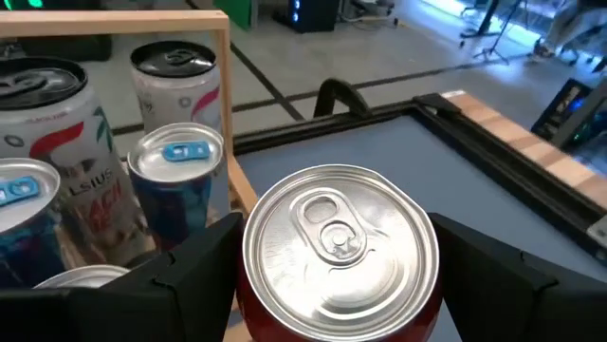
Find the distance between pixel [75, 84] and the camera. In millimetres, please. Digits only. 162
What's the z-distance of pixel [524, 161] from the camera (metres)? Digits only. 0.457
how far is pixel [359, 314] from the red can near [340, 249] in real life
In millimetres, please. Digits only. 17
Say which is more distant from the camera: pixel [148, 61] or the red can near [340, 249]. pixel [148, 61]
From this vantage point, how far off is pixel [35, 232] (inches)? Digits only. 4.8
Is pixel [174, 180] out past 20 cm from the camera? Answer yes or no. No
